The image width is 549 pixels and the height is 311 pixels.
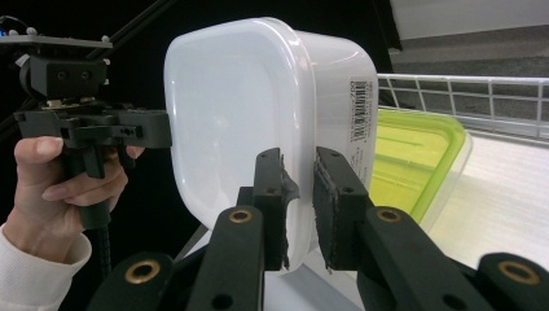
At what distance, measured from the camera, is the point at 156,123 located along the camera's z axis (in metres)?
0.194

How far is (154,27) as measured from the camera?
3.345 ft

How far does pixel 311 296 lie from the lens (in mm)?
412

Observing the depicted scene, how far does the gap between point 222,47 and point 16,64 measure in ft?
0.634

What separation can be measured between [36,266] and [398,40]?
230.9cm

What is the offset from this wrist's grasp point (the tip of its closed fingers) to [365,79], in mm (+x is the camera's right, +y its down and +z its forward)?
(31, -40, 11)

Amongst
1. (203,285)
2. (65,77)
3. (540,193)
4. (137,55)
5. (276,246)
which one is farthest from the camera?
(137,55)

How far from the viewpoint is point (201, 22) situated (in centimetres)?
111.7

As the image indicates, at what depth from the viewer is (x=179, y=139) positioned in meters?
0.197

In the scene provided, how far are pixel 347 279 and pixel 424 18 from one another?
1.977 m

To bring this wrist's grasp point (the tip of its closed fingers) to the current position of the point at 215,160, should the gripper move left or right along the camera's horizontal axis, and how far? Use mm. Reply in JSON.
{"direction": "left", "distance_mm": 44}

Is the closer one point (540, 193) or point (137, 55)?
point (540, 193)

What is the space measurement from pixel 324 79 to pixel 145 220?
4.046 ft

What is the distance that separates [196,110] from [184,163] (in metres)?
0.042

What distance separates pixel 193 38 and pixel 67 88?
146 mm

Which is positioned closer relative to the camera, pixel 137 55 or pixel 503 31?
pixel 137 55

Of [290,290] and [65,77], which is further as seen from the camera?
[290,290]

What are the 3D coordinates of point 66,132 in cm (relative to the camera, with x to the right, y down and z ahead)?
(-15.1, -1.6, 20.4)

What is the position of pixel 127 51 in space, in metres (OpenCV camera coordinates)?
(-0.517, -0.367, 0.987)

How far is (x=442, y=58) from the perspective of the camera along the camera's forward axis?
5.761 ft

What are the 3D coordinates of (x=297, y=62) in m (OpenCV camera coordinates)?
(0.007, -0.029, 0.088)

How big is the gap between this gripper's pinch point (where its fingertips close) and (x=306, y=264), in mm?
367

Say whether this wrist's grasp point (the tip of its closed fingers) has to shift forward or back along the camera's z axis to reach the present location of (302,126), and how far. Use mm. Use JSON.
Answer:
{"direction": "back", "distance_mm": 23}

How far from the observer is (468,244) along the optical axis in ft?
1.123

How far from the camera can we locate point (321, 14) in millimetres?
1448

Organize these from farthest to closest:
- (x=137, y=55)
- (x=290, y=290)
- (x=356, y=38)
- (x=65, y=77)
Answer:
(x=356, y=38)
(x=137, y=55)
(x=290, y=290)
(x=65, y=77)

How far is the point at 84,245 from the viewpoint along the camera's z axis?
12.15 inches
